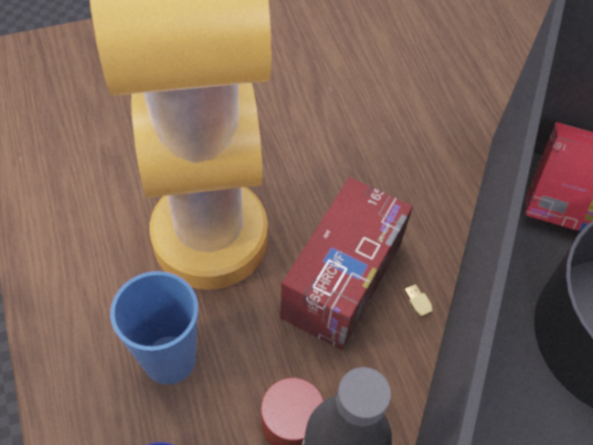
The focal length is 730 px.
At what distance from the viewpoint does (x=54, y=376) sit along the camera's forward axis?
25.81 inches

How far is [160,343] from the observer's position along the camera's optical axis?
2.205ft

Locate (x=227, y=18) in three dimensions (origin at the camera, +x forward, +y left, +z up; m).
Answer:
(0.399, 0.037, 0.110)

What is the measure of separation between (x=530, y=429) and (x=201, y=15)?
463 millimetres

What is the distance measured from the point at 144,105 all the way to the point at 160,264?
201 millimetres

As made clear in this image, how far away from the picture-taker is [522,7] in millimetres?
932

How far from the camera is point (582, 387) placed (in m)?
0.642

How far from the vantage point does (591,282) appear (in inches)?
28.31

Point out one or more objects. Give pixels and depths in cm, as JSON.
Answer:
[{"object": "bottle", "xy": [346, 442], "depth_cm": 45.8}, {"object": "cylinder", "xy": [288, 413], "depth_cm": 60.2}, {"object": "box", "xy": [344, 262], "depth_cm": 64.4}]

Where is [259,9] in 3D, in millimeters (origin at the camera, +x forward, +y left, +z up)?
(400, 20, 115)

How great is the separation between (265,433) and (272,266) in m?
0.171

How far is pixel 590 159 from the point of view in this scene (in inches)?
27.50

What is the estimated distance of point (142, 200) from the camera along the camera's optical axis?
758 millimetres

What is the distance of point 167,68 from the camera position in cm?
41.0

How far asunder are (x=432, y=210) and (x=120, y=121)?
13.90 inches
